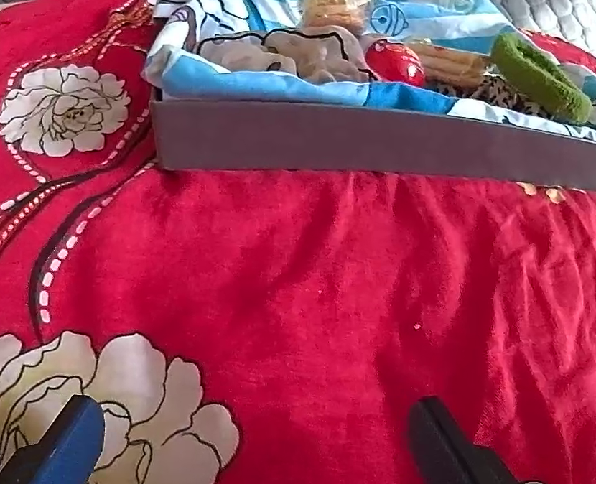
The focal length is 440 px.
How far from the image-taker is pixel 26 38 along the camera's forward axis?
0.307 m

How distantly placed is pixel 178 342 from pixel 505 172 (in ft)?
0.680

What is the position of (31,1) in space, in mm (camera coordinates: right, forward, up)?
(-299, 393, 291)

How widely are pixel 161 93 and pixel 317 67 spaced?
0.298ft

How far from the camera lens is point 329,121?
0.208 m

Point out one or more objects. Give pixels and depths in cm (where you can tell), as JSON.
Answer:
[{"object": "red bedspread", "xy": [303, 292], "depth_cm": 16.7}, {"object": "wrapped yellowish snack", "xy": [335, 1], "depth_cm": 24.0}, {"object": "red ball", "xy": [396, 64], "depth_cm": 24.4}, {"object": "green ring-shaped scrunchie", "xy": [543, 77]}, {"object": "flat grey tray", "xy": [382, 145], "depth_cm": 22.2}]

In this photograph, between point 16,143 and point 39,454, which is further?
point 16,143

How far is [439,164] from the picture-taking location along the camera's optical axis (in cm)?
23.4

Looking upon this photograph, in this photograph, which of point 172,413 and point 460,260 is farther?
point 460,260

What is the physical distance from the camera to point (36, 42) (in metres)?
0.303

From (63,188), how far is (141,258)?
5.9cm

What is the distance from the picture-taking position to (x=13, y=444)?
10.5cm

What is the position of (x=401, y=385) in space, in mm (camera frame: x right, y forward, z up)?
(36, 144, -49)

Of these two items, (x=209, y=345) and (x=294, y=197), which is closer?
(x=209, y=345)

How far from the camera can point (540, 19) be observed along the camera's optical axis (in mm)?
626

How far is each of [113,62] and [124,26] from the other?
0.224 ft

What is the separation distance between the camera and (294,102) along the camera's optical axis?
0.199 meters

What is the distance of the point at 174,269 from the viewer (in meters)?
0.169
